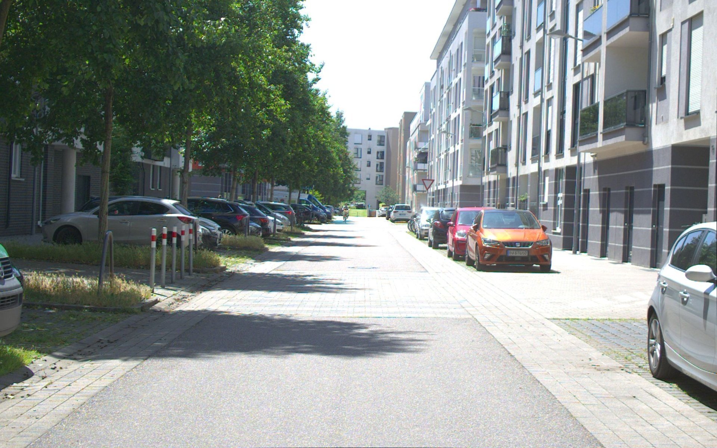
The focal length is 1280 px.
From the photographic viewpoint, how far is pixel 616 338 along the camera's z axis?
1482cm

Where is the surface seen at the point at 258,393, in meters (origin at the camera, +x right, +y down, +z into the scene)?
(-0.77, 1.36, 10.09)

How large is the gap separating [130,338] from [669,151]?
807 inches

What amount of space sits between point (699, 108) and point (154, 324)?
56.2 feet

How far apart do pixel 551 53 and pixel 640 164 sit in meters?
21.3

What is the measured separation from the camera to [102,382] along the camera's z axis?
34.9 ft

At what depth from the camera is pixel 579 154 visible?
46257 mm

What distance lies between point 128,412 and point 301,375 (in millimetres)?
2412

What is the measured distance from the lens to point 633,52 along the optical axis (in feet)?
119

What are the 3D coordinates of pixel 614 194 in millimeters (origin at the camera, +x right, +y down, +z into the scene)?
(7882, -753, 38970)

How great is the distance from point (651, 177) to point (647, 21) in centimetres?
405

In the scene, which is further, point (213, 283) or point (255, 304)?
point (213, 283)

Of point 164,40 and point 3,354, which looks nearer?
point 3,354

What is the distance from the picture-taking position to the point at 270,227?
44.9 meters

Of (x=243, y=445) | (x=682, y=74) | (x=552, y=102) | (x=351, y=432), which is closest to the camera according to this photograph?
(x=243, y=445)

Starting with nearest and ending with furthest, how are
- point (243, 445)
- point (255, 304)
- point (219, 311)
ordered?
point (243, 445)
point (219, 311)
point (255, 304)

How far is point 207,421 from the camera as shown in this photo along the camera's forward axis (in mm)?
8898

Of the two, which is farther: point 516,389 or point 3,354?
point 3,354

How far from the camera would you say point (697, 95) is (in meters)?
29.4

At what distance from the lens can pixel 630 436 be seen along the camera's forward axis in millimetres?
8524

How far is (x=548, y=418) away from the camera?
9.06m

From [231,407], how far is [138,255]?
17819 mm

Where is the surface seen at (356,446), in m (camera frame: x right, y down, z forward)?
(0.00, 1.43, 8.11)
